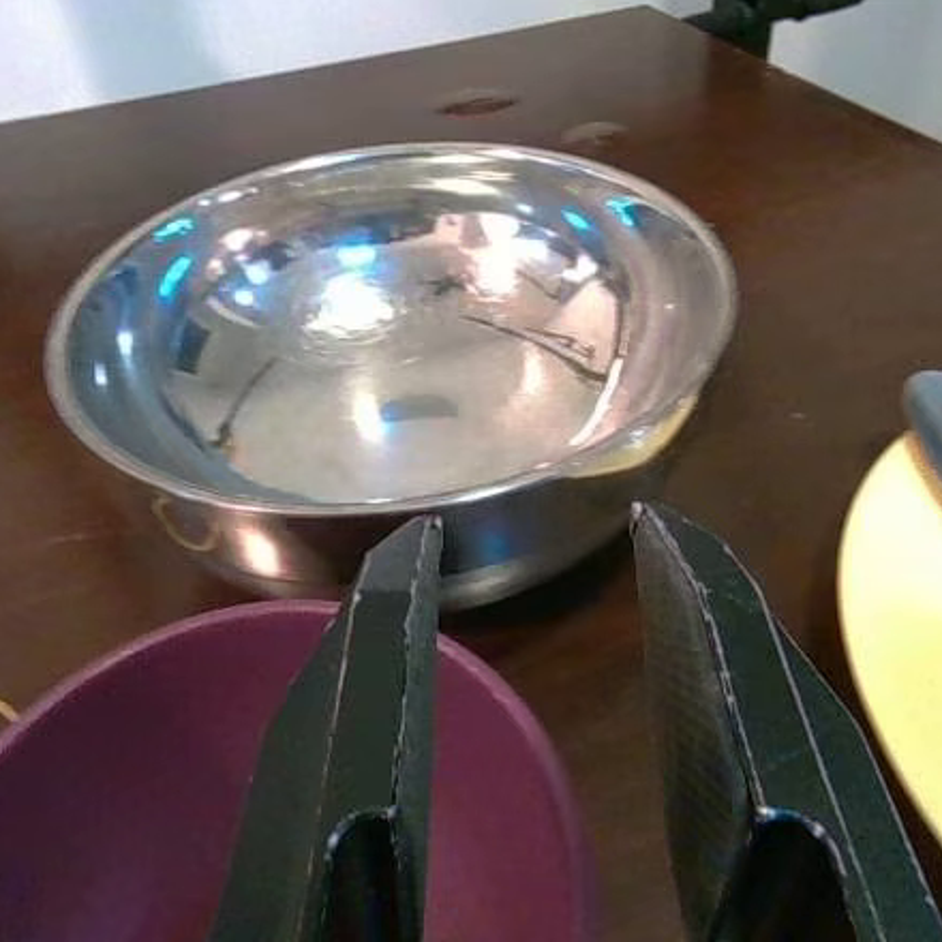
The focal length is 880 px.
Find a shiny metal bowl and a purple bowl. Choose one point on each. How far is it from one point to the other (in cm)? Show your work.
Shiny metal bowl: pixel (345, 343), depth ≈ 29.5 cm
Purple bowl: pixel (155, 728), depth ≈ 17.3 cm
Gap across the image ≈ 9.0 cm
Depth gap = 29.5 - 17.3 = 12.2 cm
Distance = √(gap across the image² + depth gap²) = √(9.0² + 12.2²) = 15.2 cm
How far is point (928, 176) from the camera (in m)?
0.42
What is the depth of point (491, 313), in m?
0.29
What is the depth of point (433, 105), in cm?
53.4
